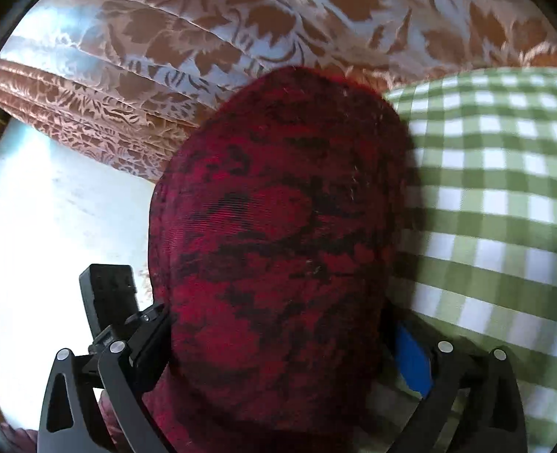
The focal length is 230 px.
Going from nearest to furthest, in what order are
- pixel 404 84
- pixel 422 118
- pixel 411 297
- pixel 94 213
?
pixel 411 297 → pixel 422 118 → pixel 404 84 → pixel 94 213

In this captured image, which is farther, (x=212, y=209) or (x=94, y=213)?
(x=94, y=213)

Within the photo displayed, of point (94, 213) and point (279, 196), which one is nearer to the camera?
point (279, 196)

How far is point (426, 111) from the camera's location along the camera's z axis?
133 millimetres

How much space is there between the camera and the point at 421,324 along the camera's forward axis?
8.9 centimetres

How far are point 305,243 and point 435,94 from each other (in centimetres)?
17.3

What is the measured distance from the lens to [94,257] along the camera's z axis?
145.2 cm

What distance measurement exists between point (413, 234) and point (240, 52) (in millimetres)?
247

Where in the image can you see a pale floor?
[55, 219]

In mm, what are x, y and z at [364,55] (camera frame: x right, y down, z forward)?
(90, -185, 180)

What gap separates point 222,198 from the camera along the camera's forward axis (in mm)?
83

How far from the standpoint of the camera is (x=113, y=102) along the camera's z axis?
33.3 centimetres

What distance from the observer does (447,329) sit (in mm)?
77

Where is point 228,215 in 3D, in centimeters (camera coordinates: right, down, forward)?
(-1.8, -0.4, 8.1)

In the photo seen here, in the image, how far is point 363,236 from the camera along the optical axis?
8.2cm

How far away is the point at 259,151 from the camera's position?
0.087 metres

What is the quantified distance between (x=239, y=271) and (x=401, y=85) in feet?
0.863
